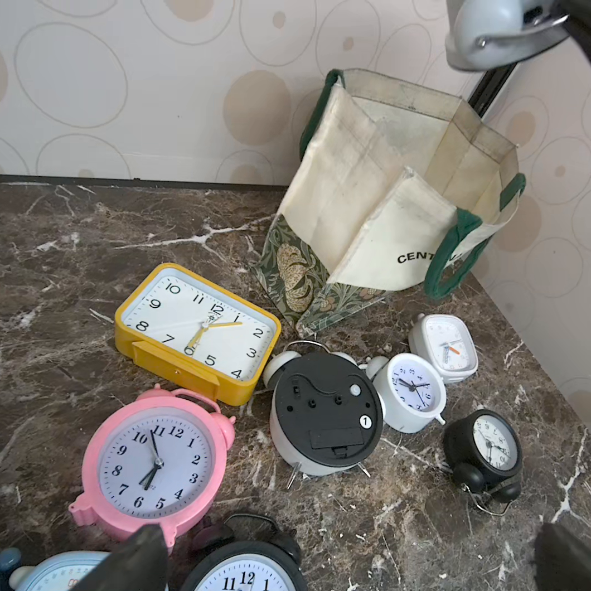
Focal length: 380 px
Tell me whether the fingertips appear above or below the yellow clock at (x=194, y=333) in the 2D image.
Below.

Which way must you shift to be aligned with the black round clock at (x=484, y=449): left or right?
Right.

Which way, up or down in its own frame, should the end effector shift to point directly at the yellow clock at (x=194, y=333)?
Down.

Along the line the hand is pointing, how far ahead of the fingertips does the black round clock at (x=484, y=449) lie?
27.9 cm.

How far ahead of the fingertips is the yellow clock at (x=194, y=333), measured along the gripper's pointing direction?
28.5 cm.

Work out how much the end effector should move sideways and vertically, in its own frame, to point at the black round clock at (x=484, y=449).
Right 15.9 cm and down 23.0 cm.

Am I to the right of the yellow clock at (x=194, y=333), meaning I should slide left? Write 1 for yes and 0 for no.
1

